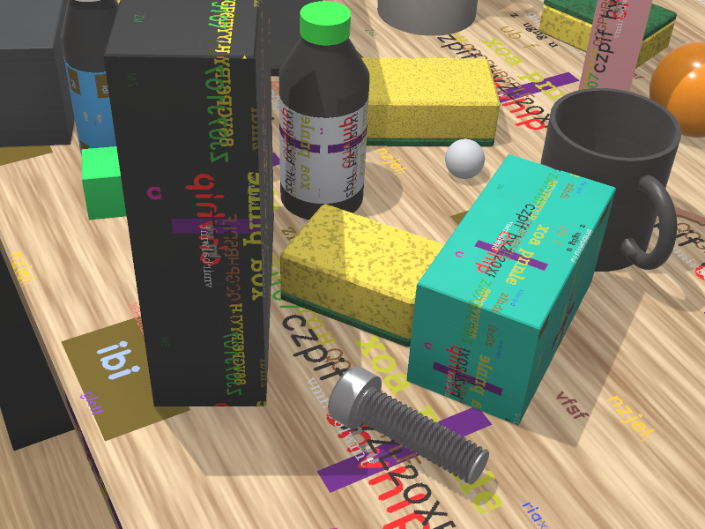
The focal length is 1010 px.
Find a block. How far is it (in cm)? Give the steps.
Location: (102, 183)
Endpoints: (97, 148), (106, 217)
Span in the image = sqrt((106 - 97)^2 + (217 - 148)^2) = 70 px
Real span ≈ 4.5 cm
Depth = focal length * real span / span in the image = 1010 * 4.5 / 70 = 64.9 cm
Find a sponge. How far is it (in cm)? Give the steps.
Location: (357, 271)
Endpoints: (338, 320), (372, 219)
Span in the image = sqrt((372 - 338)^2 + (320 - 219)^2) = 107 px
Real span ≈ 6.5 cm
Depth = focal length * real span / span in the image = 1010 * 6.5 / 107 = 61.4 cm
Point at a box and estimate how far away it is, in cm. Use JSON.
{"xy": [197, 190], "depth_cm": 44.7}
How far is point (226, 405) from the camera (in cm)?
54.4
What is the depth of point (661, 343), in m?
0.59
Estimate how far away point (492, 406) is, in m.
0.54
